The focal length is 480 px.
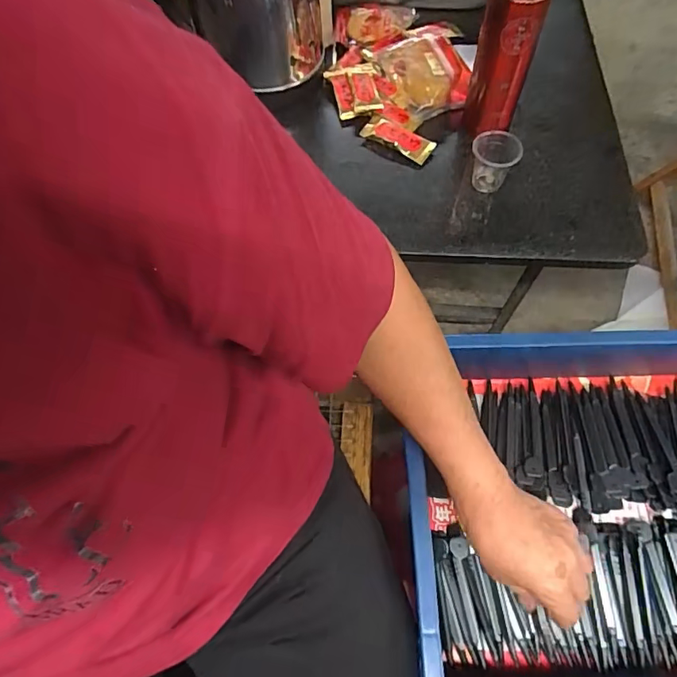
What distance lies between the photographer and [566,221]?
0.53 metres

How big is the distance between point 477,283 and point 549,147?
19.93 inches

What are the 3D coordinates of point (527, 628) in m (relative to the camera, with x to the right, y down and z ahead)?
(0.156, 0.239, 0.398)

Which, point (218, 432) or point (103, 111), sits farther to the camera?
point (218, 432)

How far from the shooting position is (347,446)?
19.37 inches

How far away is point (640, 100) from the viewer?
133.3cm

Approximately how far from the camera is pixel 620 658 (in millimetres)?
381

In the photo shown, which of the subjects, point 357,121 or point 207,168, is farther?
point 357,121

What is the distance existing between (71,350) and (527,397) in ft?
1.38

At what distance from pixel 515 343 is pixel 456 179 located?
0.755ft

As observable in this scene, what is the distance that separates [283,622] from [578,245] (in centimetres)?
45.9

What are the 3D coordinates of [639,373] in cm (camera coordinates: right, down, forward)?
(30.7, 3.6, 49.2)

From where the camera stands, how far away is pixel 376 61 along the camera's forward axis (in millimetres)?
635

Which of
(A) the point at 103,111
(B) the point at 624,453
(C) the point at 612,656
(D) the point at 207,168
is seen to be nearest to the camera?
(A) the point at 103,111

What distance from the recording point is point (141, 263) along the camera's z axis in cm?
15.5

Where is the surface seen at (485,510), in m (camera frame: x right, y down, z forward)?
(0.108, 0.126, 0.353)

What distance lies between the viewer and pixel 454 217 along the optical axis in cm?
54.3

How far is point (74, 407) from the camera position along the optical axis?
18.0 centimetres

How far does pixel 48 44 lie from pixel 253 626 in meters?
0.35

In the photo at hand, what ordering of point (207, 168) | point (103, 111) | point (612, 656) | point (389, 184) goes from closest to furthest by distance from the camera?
point (103, 111) → point (207, 168) → point (612, 656) → point (389, 184)

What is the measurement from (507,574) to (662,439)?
0.730 ft

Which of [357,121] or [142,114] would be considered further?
[357,121]

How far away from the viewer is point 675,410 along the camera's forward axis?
1.526ft
